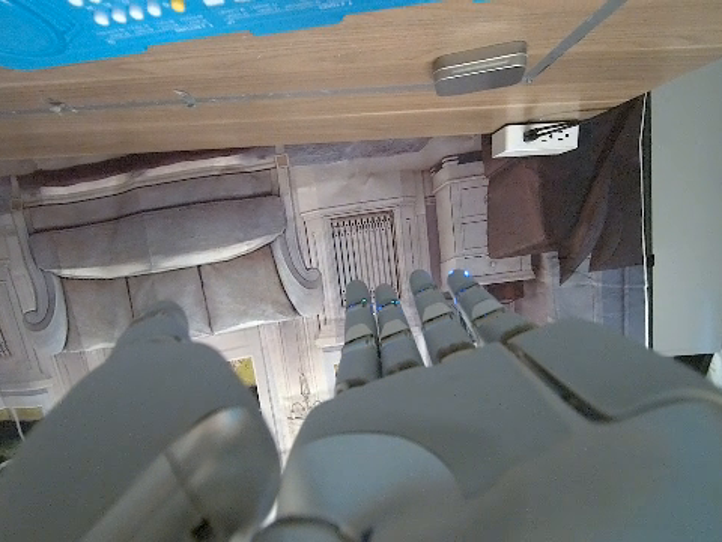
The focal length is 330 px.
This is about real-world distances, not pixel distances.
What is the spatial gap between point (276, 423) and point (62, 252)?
0.601m

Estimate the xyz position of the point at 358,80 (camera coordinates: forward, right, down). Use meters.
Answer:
(0.429, -0.003, -0.220)

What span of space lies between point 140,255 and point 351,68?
1.979ft

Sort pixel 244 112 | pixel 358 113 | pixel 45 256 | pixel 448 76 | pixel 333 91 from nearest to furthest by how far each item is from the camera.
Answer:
1. pixel 448 76
2. pixel 333 91
3. pixel 244 112
4. pixel 358 113
5. pixel 45 256

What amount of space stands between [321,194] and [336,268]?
15.2 centimetres

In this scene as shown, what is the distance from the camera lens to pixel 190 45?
12.27 inches

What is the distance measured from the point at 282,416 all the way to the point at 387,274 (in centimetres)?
40.5

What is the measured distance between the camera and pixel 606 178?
843mm

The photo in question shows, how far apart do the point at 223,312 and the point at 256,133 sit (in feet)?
1.190

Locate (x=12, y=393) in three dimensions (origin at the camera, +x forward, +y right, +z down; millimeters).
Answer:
(779, -844, 273)

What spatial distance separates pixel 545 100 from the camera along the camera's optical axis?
56.4 centimetres

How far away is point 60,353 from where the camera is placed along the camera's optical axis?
2.535ft

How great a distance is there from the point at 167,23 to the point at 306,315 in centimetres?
61.1

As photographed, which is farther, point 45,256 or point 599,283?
point 599,283

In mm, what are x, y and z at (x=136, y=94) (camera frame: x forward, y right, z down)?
(404, -274, -197)

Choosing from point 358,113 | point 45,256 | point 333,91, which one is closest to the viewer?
point 333,91

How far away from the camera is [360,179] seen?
733mm

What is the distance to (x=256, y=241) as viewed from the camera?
73.4 centimetres

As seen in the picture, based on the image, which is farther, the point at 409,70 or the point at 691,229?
the point at 691,229

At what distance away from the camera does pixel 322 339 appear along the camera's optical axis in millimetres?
768

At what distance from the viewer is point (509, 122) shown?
693 mm

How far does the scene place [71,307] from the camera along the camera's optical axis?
2.505 ft
